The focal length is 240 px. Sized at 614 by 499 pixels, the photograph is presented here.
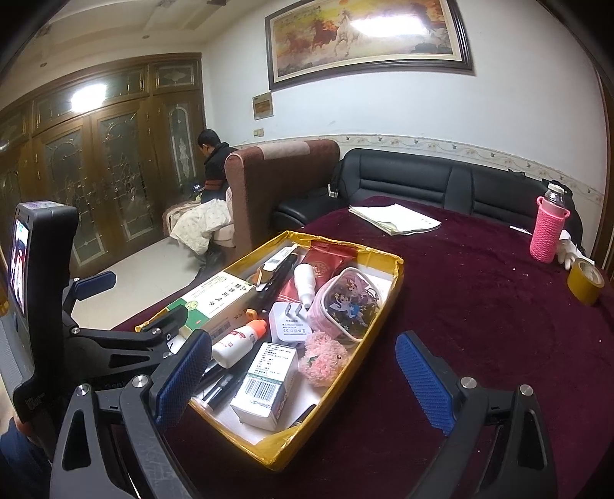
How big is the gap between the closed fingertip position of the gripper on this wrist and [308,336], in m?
0.10

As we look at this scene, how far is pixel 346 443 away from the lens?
15.4 centimetres

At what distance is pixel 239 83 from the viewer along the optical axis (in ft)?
6.75

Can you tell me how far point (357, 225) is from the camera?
0.53 m

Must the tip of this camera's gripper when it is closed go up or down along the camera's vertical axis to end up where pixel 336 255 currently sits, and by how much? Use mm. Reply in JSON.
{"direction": "up", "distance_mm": 51}

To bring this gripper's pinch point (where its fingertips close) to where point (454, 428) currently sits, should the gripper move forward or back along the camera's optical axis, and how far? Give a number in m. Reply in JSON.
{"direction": "back", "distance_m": 0.084}

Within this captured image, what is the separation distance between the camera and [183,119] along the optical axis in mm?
2344

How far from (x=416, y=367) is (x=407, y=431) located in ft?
0.41

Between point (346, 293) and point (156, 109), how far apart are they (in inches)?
125.94

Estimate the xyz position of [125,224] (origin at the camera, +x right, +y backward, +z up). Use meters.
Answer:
(-2.118, -2.202, 0.480)

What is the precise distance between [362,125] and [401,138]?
1.128ft

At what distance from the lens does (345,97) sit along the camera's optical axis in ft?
5.05

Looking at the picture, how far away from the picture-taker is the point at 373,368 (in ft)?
0.72

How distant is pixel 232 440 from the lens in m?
0.13

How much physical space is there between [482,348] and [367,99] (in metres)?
1.88

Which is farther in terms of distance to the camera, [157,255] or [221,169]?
[157,255]

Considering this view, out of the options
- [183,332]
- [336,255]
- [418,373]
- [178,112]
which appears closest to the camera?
[418,373]

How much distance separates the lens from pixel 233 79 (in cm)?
207.6

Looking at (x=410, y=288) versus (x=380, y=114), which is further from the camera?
(x=380, y=114)

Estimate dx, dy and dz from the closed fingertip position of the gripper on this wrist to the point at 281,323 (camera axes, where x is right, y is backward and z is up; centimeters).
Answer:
(-2.3, -10.9, -2.4)

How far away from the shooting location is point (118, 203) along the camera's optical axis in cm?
205.7

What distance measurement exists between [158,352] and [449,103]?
6.155 ft

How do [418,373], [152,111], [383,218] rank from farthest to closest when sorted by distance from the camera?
1. [152,111]
2. [383,218]
3. [418,373]

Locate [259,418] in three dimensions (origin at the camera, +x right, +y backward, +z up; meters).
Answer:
(-0.033, -0.154, -0.120)

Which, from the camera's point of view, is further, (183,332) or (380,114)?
(380,114)

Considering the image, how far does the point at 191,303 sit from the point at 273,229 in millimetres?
1305

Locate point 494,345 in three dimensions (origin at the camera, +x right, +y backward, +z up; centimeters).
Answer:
(23.9, -20.8, -10.0)
